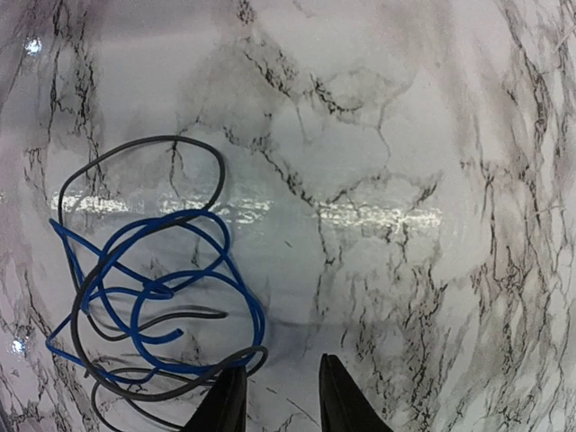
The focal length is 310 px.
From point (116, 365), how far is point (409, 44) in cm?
18.9

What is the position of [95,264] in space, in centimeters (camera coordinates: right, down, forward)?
(-7.9, 2.1, 11.5)

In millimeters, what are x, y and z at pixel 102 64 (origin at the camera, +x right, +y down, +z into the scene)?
(-79, -66, 110)

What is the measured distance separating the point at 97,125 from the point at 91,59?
3.3cm

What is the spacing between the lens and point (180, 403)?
4.64 inches

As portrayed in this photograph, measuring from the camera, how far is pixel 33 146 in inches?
4.49

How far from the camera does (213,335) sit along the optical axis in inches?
4.52

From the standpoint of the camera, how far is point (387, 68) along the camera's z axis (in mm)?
106

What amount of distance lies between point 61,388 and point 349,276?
163 mm

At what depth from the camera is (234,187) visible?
0.364 ft

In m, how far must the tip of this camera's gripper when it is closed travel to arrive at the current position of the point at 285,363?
0.022

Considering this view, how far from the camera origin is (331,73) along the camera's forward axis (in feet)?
0.350

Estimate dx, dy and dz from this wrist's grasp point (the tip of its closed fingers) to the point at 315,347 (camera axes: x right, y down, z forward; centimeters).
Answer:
(1.2, 0.1, 2.0)

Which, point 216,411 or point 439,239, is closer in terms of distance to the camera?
point 216,411

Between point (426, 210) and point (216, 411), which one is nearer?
point (216, 411)

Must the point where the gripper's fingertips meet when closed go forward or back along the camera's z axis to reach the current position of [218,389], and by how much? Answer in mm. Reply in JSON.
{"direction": "back", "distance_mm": 21}

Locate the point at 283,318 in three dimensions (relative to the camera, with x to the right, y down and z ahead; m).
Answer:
(0.001, 0.039, 0.113)

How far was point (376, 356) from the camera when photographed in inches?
4.42

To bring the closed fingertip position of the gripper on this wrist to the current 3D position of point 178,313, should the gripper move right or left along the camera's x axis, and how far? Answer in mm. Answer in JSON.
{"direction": "left", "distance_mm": 42}

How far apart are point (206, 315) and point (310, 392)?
0.177 ft

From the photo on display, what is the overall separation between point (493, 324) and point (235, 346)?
11.3 cm

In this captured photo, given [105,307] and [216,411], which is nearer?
[216,411]

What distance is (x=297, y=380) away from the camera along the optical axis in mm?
114

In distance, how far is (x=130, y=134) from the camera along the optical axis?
111 mm

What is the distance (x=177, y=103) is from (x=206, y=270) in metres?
0.065
